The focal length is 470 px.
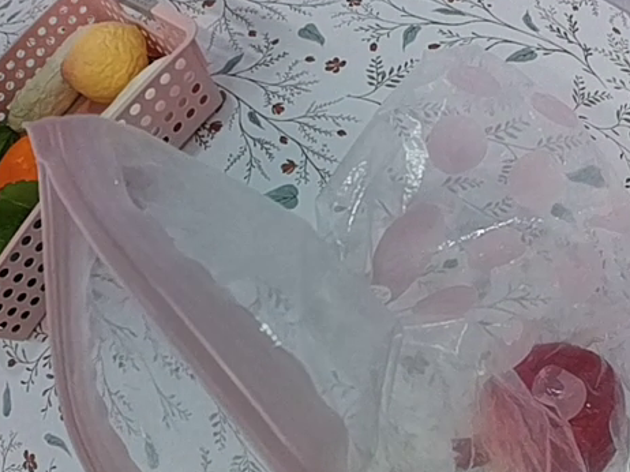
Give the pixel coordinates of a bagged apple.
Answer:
(555,414)

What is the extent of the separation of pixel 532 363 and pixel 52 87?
451mm

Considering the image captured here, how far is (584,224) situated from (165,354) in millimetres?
303

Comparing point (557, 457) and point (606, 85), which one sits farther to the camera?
point (606, 85)

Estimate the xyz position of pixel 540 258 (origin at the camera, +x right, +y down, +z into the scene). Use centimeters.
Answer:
(14.5, 1.3, 27.5)

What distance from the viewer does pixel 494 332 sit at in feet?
0.87

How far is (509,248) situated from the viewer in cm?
28.0

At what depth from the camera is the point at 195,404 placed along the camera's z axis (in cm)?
29.2

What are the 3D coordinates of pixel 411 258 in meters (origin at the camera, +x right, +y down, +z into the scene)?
(0.061, 0.014, 0.289)

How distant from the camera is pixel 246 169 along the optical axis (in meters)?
0.35

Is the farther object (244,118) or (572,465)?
(244,118)

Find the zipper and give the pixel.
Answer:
(64, 345)

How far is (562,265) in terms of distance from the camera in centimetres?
27.1

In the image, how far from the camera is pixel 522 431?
241 millimetres

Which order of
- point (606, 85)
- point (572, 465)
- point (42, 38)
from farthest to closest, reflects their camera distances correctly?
point (42, 38) → point (606, 85) → point (572, 465)

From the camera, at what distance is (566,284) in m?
0.27

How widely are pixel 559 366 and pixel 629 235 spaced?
4.25 inches

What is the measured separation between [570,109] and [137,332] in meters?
0.36

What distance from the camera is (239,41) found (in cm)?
39.9
